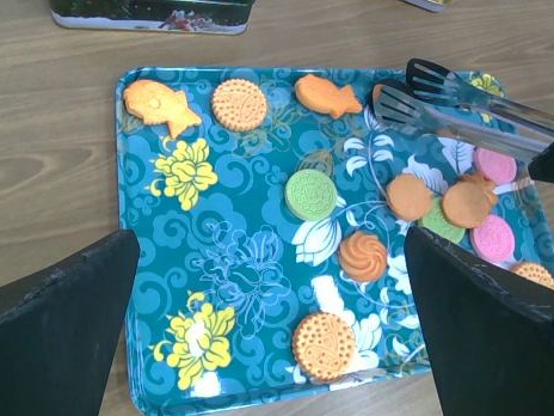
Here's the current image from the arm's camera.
glossy teal floral tray (x, y): (246, 252)
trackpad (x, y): No trackpad in view.
est. distance point (106, 199) to point (10, 197): 67 mm.
